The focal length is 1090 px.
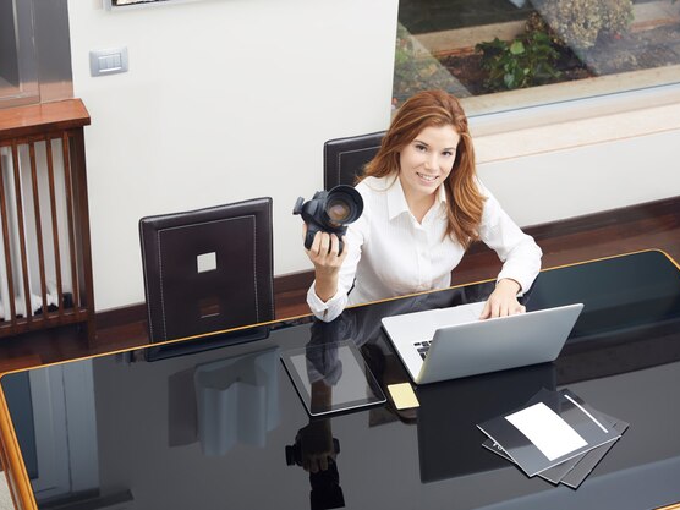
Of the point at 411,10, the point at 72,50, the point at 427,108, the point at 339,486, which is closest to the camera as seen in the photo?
the point at 339,486

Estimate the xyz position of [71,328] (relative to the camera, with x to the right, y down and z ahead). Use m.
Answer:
(-0.96, 0.26, 3.90)

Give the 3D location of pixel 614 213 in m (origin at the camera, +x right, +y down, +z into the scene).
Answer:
(1.19, -0.18, 4.71)

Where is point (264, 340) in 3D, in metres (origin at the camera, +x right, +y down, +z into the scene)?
(-0.19, 0.21, 2.69)

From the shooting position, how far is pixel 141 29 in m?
3.41

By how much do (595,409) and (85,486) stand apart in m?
1.15

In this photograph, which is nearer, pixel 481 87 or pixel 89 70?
pixel 89 70

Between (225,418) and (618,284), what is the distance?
3.92ft

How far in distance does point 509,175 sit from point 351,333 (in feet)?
5.87

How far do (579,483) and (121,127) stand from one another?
195cm

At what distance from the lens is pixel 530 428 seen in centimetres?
244

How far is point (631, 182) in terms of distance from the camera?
15.3 feet

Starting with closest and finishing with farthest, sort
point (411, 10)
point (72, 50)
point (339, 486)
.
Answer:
point (339, 486) < point (72, 50) < point (411, 10)

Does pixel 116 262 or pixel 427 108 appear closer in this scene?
pixel 427 108

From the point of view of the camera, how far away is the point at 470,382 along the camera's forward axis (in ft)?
8.47

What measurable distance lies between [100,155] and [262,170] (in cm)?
58

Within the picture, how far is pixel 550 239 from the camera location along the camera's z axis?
459 centimetres

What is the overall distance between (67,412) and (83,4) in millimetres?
1412

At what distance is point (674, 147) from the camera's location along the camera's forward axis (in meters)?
4.64

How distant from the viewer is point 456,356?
250 cm

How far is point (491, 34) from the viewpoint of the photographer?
4270mm

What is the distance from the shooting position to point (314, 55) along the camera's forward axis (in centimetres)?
372
